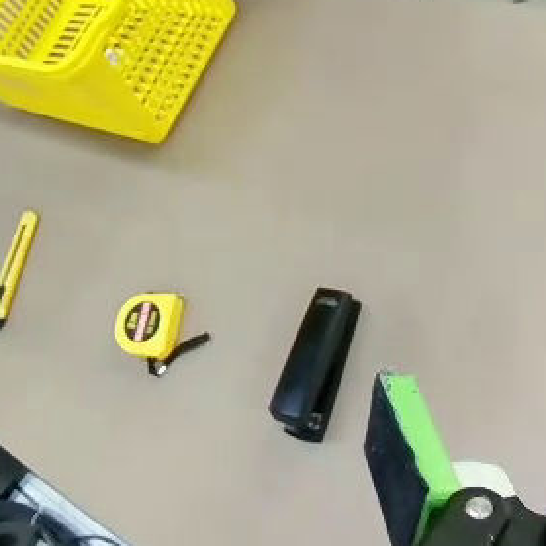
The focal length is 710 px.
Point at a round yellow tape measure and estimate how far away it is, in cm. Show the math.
Pixel: (149, 323)
Edge pixels: (134, 298), (177, 357)
Size in pixels = sqrt((177 - 134)^2 + (357 - 298)^2) = 73 px
Real size: about 6.7 cm
Distance from the camera = focal length * real size / size in pixels = 710 * 6.7 / 73 = 65.2 cm
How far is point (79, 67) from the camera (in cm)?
59.2
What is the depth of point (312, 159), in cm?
65.8
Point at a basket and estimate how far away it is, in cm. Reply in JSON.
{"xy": [79, 0], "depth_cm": 95.0}
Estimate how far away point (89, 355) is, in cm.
67.4
